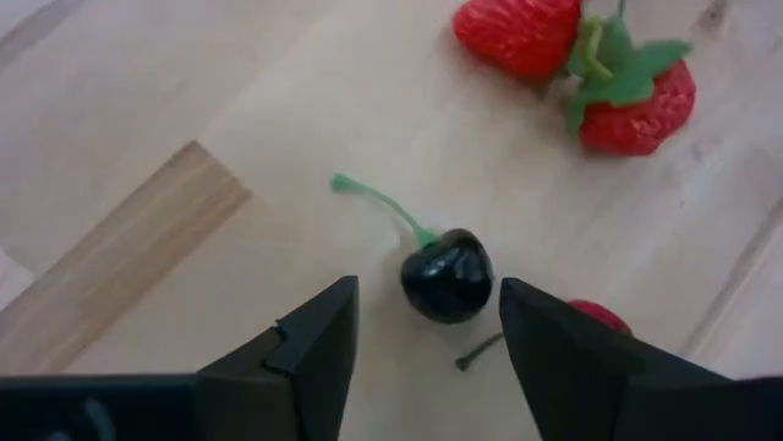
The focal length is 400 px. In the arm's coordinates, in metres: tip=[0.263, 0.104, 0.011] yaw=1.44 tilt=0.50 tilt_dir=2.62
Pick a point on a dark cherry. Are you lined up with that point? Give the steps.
Dark cherry: at (449, 276)
Spot straight below the gripper: (431, 293)
Offset right in the image ≈ 0.002 m
Offset up in the image ≈ 0.005 m
Image right, in the arm's axes = (cos(yaw), sin(yaw)) = (cos(1.44), sin(1.44)) = (0.130, 0.991)
Image up, in the arm's axes = (-sin(yaw), cos(yaw)) = (-0.991, 0.130)
Move = offset right × image right + offset up × image up = 0.002 × (0.130, 0.991) + 0.005 × (-0.991, 0.130) = (-0.005, 0.003) m
New position = tip + move = (0.263, 0.104) + (-0.005, 0.003) = (0.258, 0.107) m
Distance to move = √((-0.005)² + 0.003²) = 0.006 m
Lined up (within 0.02 m)? 0.006 < 0.02, so yes
